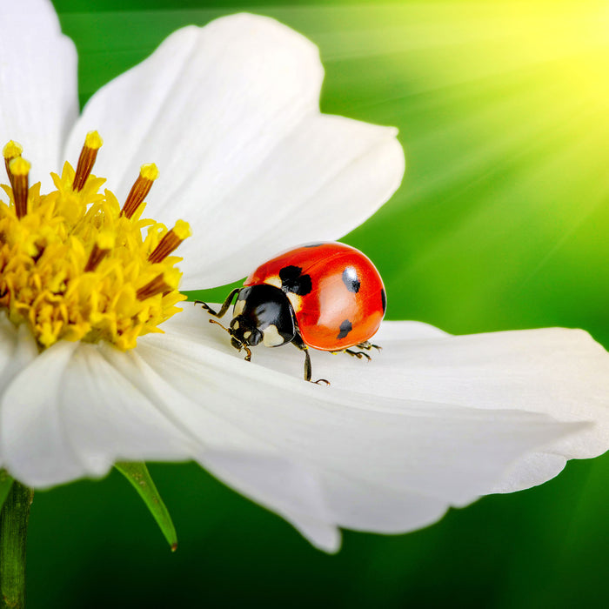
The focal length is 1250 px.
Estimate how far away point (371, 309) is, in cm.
6.4
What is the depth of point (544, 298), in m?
0.083
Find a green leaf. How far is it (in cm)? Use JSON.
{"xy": [150, 498], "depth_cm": 5.1}
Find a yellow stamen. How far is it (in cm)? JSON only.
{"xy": [20, 184], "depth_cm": 6.0}
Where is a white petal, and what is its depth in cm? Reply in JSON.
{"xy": [332, 437], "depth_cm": 5.4}
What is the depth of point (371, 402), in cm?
5.8
